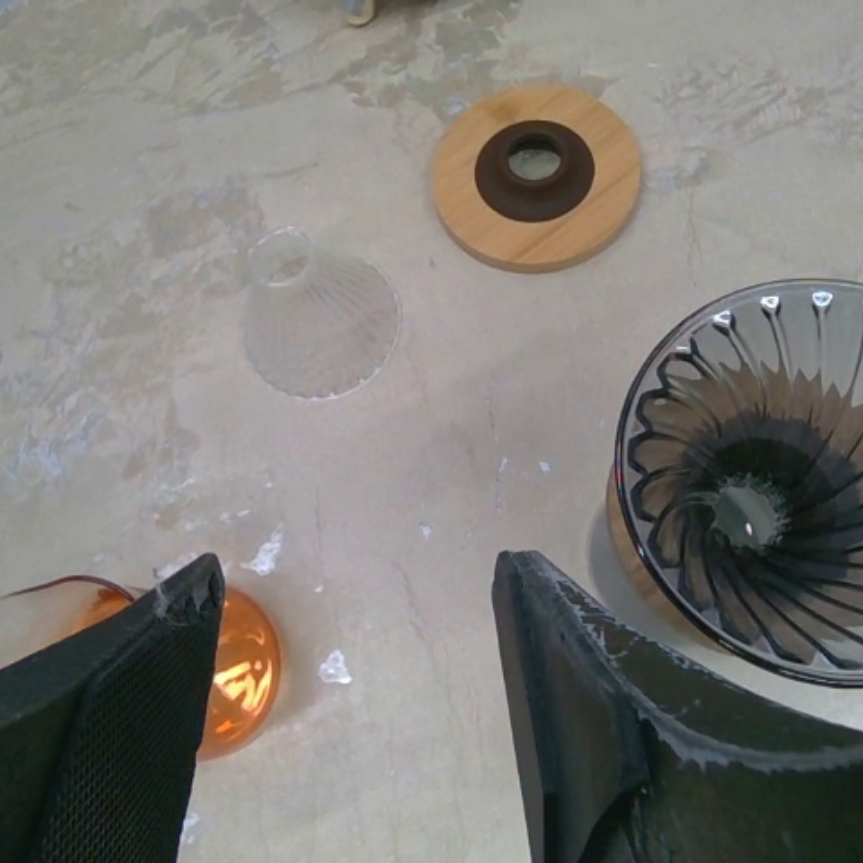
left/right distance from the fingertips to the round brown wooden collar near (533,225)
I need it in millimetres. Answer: It comes to 75 mm to the right.
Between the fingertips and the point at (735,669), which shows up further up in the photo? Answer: The fingertips are further up in the photo.
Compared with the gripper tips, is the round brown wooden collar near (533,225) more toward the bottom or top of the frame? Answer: The round brown wooden collar near (533,225) is nearer the top of the frame than the gripper tips.
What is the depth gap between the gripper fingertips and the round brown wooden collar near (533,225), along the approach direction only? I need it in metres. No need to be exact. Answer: Roughly 0.30 m ahead of the tips.
